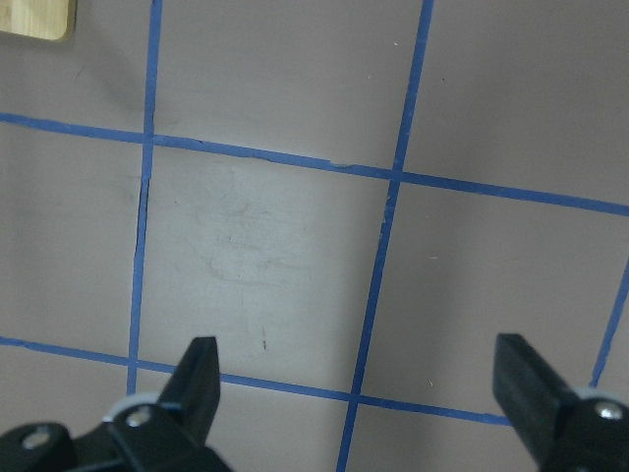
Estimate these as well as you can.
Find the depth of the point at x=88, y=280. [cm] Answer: Its depth is about 46.9cm.
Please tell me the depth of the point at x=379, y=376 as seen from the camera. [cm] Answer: About 47.8cm from the camera.
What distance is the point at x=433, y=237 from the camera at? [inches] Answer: It's roughly 17.5in from the lens.
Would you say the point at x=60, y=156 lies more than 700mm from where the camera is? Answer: No
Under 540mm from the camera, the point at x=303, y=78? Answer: Yes
